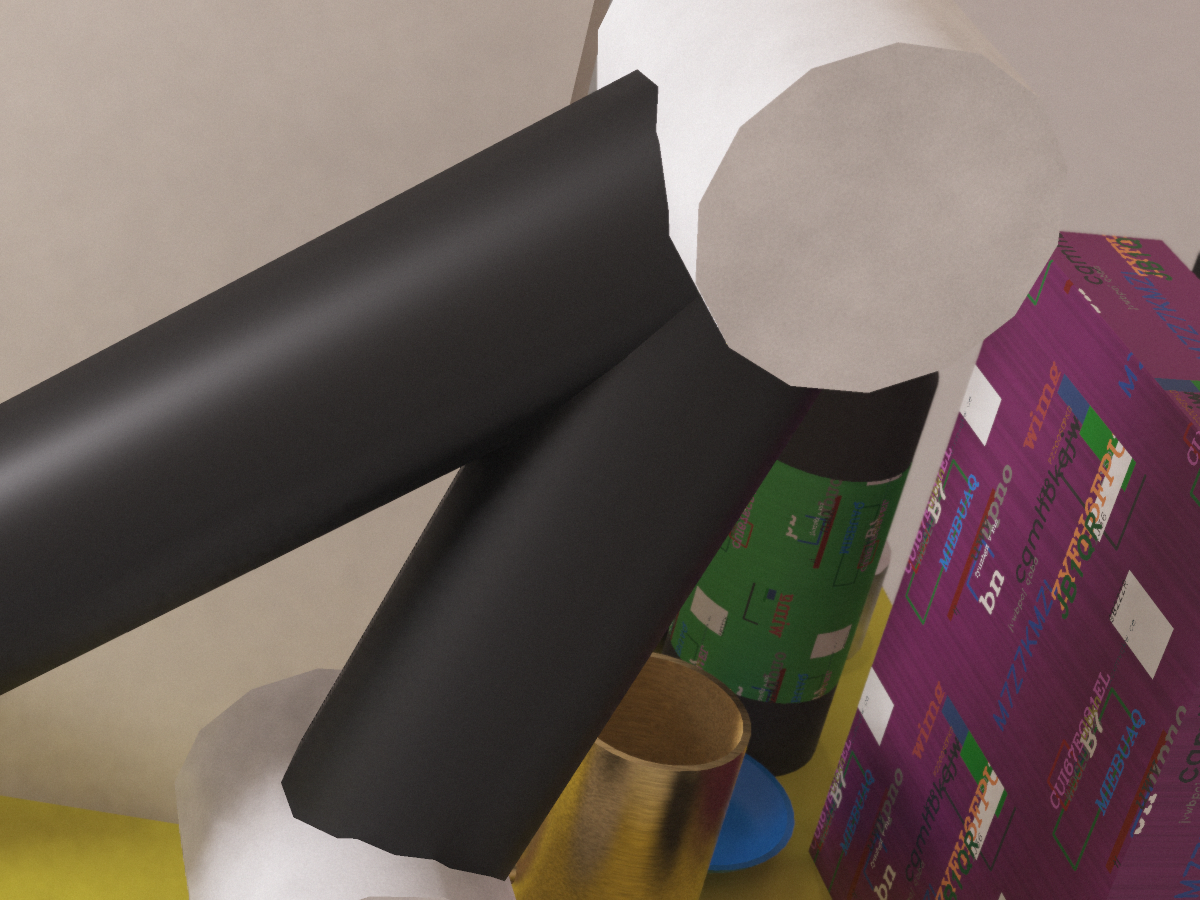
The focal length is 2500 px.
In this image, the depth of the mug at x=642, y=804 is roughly 87 cm.
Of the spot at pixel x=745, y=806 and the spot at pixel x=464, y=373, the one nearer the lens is the spot at pixel x=464, y=373.
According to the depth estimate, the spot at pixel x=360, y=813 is 72 cm from the camera.
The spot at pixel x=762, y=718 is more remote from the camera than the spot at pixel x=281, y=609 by 14 cm.
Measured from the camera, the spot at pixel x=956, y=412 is 329 cm away.
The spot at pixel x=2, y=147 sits 81 cm from the camera.
